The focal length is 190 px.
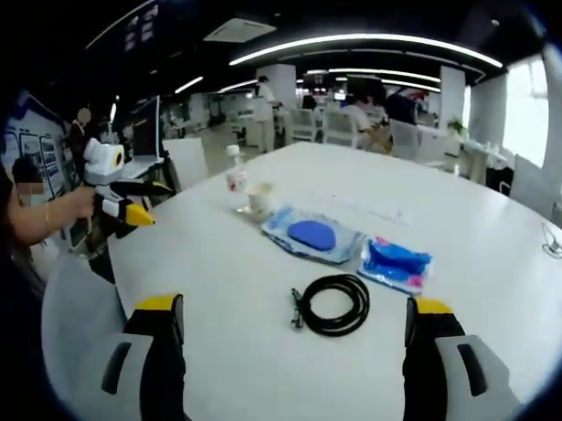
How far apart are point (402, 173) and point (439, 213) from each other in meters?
0.308

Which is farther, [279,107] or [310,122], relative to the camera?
[279,107]

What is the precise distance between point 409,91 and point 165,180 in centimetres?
573.0

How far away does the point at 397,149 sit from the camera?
5.488 ft

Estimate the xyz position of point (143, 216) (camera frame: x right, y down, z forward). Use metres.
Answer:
(-0.193, 0.008, 0.222)

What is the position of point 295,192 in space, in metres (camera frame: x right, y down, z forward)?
(0.045, -0.056, 0.594)

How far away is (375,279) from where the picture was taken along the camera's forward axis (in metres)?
0.292

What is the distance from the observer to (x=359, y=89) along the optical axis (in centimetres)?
254.9

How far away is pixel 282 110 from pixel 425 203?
3.597 meters

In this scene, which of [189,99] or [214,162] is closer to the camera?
[214,162]

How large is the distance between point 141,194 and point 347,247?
1.412 feet

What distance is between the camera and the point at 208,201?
0.596 metres

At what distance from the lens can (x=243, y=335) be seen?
0.234m

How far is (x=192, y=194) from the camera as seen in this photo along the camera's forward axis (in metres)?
0.659

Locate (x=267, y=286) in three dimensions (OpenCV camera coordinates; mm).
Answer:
(-24, 129, 311)

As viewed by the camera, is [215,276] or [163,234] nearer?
[215,276]

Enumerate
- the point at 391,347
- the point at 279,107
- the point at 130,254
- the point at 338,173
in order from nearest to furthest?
the point at 391,347, the point at 130,254, the point at 338,173, the point at 279,107

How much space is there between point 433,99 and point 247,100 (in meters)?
5.153

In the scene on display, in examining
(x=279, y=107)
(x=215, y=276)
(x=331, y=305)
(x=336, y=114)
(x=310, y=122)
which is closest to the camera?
(x=331, y=305)

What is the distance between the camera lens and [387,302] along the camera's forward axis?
0.823ft

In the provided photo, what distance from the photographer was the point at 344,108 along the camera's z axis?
2221mm

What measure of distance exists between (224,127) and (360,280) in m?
5.296

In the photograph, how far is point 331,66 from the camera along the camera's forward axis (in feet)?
13.974
